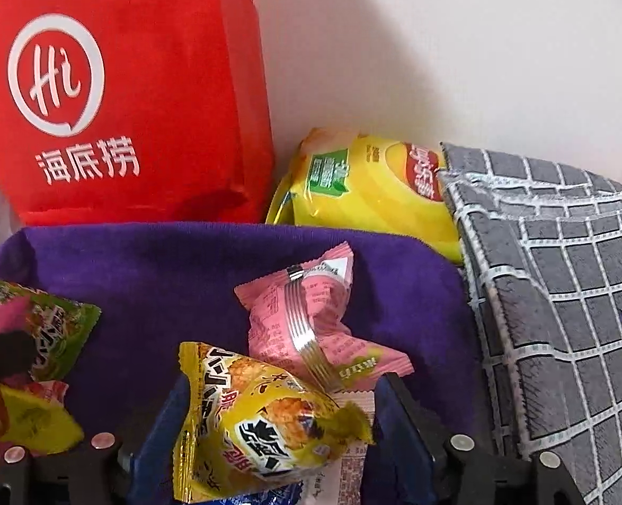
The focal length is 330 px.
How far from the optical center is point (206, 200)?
192 millimetres

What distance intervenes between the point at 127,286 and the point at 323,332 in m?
0.150

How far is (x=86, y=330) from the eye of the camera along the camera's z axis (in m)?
0.172

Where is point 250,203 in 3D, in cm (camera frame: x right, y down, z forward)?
(-3.8, -3.2, 20.3)

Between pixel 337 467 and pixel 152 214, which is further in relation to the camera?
pixel 152 214

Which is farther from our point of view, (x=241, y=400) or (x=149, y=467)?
(x=241, y=400)

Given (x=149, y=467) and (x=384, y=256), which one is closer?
(x=149, y=467)

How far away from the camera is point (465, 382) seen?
0.444ft

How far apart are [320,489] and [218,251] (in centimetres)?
15.1

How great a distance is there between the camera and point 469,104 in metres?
0.253

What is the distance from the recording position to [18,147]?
6.18 inches

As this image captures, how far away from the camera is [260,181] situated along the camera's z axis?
216mm

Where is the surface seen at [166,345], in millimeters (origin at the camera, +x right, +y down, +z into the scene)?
(-86, 54, 176)

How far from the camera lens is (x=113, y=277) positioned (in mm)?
206

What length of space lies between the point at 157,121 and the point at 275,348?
5.24 inches

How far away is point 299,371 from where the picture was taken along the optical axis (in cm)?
13.0

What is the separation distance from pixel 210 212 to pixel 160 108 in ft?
0.245
